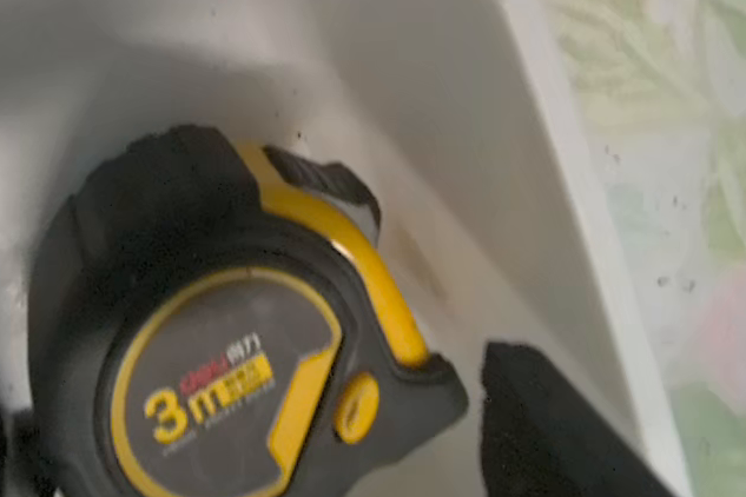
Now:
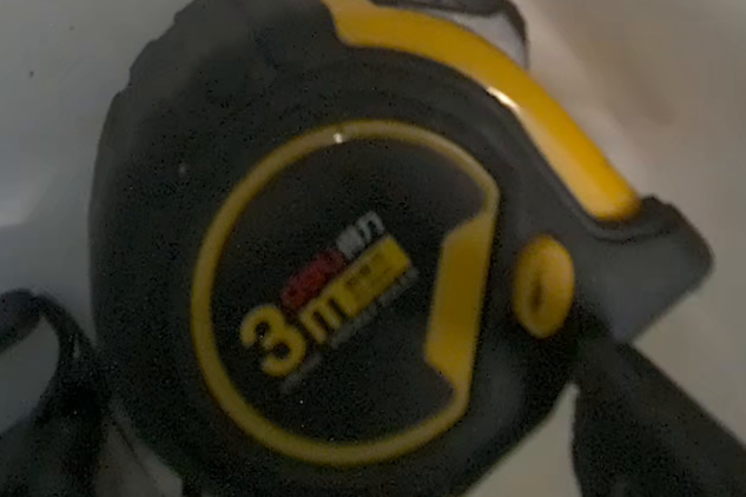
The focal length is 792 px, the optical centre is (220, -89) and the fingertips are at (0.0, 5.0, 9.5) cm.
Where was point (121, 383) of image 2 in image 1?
[49, 428]
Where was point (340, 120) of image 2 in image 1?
[249, 265]
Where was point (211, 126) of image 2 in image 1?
[161, 251]
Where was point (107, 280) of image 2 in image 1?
[50, 347]
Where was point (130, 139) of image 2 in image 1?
[97, 245]
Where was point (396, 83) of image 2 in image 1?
[292, 246]
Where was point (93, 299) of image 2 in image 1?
[28, 359]
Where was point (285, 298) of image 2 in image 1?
[182, 385]
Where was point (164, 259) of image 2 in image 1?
[103, 342]
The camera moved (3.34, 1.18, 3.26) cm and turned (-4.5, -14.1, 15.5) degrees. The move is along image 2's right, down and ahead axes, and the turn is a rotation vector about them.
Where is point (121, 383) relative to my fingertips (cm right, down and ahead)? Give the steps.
In image 1: (49, 428)
Lens distortion: small
Corrected for the turn = (49, 428) rotated by (4.5, 14.1, -15.5) degrees = (376, 343)
Shift in x = 376 - 121 = 255 px
Pixels from centre = 376 - 220 = 156 px
Depth = (focal length * move right - pixels from centre * move ahead) / shift = (792 * 3.34 - 156 * 3.26) / 255 = (2645.28 - 508.56) / 255 = 2136.72 / 255 = 8.4 cm
Right of the camera ≈ -1.0 cm
Down from the camera ≈ 4.7 cm
From the fingertips = (right, down, depth) - fingertips = (-1.0, 4.7, 8.4) - (0.0, 5.0, 9.5) = (-1.0, -0.3, -1.1) cm
If I closed now, would that point be between the fingertips? yes
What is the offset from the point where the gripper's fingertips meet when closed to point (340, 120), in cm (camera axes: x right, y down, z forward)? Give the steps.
In image 1: (249, 265)
Lens distortion: small
Corrected for the turn = (249, 265) rotated by (4.5, 14.1, -15.5) degrees = (533, 163)
Shift in x = 533 - 340 = 193 px
Pixels from centre = 533 - 220 = 313 px
Depth = (focal length * move right - pixels from centre * move ahead) / shift = (792 * 3.34 - 313 * 3.26) / 193 = (2645.28 - 1020.38) / 193 = 1624.9 / 193 = 8.4 cm
Right of the camera = (x - centre x) * depth / focal length = (340 - 220) * 8.4 / 792 = 1.3 cm
Down from the camera = (y - centre y) * depth / focal length = (120 - (-89)) * 8.4 / 792 = 2.2 cm
From the fingertips = (right, down, depth) - fingertips = (1.3, 2.2, 8.4) - (0.0, 5.0, 9.5) = (1.3, -2.8, -1.1) cm
If I closed now, would that point be between the fingertips? no
